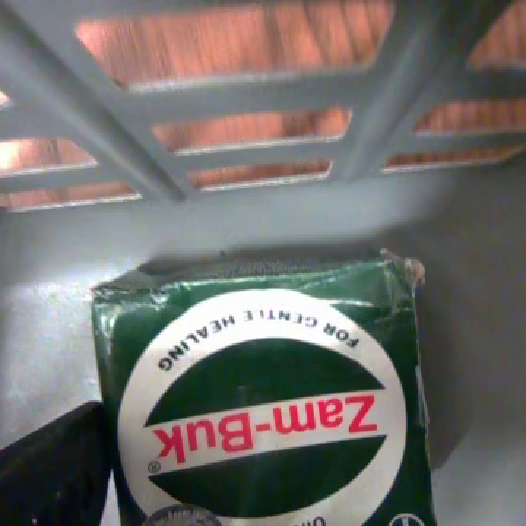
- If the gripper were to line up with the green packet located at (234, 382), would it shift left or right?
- With the gripper as reference, the green packet located at (234, 382) sits to the left.
